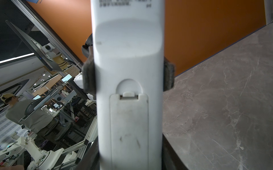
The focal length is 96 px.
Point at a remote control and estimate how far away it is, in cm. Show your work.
Position in the image: (128, 44)
Endpoints: (96, 85), (163, 85)
Size in the image = 163 - 96 = 67 px
True size ≈ 4.5 cm
Depth = focal length × true size / size in the image = 96 × 4.5 / 67 = 6.4 cm
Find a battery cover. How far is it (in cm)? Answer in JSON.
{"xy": [128, 124], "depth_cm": 6.4}
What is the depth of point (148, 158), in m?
0.067
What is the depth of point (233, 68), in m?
0.398
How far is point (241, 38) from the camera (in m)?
0.530
